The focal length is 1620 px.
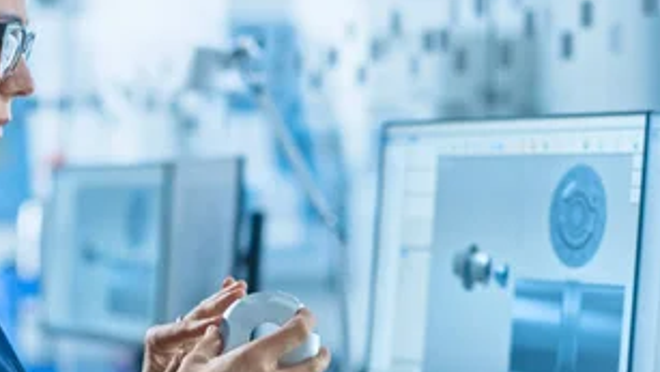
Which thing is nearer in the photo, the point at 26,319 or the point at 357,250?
the point at 357,250

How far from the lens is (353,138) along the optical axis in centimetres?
354

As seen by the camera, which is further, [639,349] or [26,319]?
[26,319]

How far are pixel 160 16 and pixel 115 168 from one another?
1.61 metres

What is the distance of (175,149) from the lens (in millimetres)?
4158

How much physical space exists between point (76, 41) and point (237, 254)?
228 centimetres

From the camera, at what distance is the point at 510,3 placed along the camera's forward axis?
3.08 meters

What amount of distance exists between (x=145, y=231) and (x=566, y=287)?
1.22 meters

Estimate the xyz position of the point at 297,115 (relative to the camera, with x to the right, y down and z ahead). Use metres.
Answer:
(-0.07, -0.16, 3.71)

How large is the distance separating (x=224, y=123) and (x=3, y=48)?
2.59 metres

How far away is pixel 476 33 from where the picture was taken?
124 inches

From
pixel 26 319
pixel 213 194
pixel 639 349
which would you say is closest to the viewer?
pixel 639 349

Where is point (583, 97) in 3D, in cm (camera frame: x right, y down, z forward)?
(43, -15, 280)

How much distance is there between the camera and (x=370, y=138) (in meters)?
3.46

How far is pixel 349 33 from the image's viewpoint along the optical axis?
3.61m

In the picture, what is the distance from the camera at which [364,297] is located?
3568mm

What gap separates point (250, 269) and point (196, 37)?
1.83 m

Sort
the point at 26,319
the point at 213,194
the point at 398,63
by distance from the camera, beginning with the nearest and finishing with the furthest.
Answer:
1. the point at 213,194
2. the point at 398,63
3. the point at 26,319

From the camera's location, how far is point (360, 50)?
352cm

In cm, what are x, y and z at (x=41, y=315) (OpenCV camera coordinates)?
(-61, 27, 339)

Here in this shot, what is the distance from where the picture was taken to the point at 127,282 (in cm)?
303

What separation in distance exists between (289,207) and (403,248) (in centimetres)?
201

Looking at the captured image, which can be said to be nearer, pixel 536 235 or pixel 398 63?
pixel 536 235
